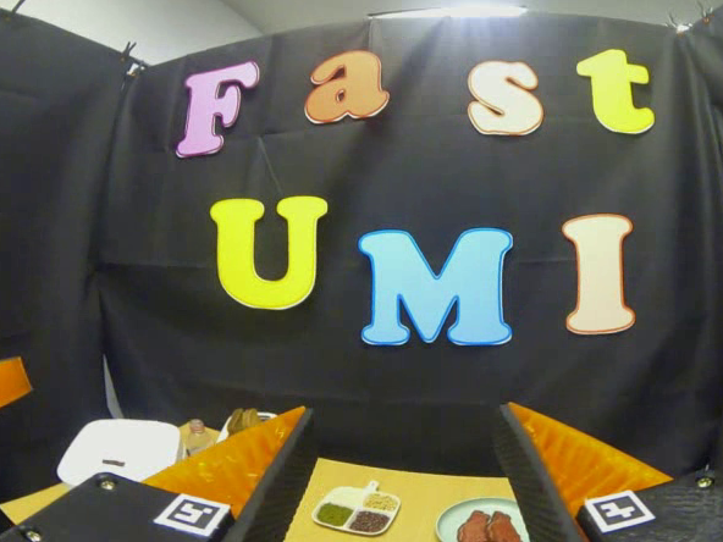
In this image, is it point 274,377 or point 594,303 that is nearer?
point 594,303

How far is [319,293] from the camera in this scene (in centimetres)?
93.8

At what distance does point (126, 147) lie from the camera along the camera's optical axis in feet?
3.59

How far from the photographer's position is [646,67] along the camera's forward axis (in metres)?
0.71

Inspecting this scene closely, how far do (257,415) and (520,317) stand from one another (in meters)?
0.63

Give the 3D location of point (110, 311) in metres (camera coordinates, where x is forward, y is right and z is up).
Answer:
(1.094, -0.829, -0.165)

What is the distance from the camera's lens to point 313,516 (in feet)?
2.06

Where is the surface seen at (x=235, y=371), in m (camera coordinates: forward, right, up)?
(0.995, -0.345, -0.309)

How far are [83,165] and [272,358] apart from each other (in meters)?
0.92

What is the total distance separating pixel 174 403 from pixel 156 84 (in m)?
1.18

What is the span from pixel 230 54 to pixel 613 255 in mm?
1272

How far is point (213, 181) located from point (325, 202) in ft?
1.14

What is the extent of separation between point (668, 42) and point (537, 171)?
2.262 ft

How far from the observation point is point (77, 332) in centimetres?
97.7

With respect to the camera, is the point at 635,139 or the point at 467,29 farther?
the point at 467,29

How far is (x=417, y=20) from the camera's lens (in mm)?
886

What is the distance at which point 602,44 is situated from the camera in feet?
2.44

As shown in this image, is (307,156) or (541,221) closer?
(541,221)

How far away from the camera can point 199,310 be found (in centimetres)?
101.3

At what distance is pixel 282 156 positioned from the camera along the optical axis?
0.96 meters

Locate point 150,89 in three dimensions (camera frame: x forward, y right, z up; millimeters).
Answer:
(1088, -760, 690)
